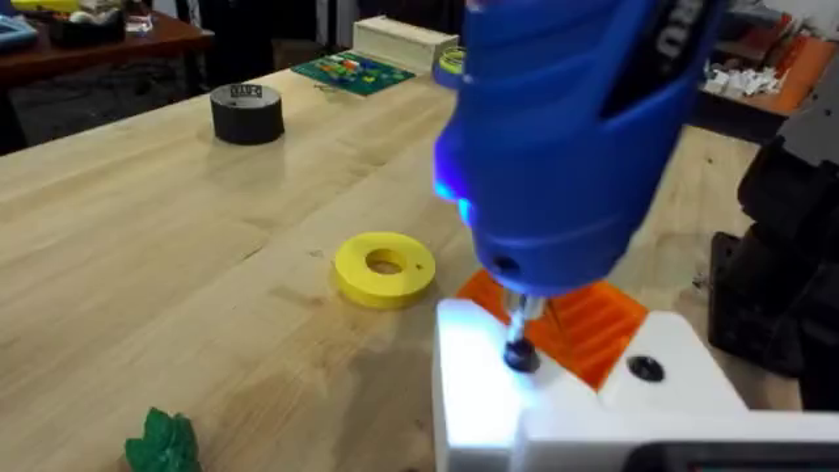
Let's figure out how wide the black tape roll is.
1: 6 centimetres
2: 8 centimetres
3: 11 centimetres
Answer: 2
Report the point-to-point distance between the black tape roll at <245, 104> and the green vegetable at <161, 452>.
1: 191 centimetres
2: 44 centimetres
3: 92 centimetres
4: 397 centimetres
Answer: 2
